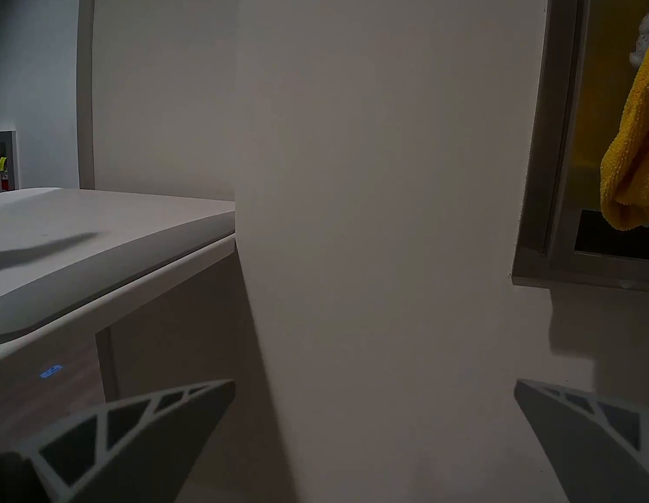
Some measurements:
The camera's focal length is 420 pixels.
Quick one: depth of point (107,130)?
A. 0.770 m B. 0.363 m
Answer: A
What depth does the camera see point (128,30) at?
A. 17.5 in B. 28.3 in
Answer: B
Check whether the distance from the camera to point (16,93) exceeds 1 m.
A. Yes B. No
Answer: A
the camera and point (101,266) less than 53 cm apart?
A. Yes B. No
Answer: A
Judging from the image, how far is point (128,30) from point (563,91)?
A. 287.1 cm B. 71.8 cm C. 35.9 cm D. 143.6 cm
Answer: B
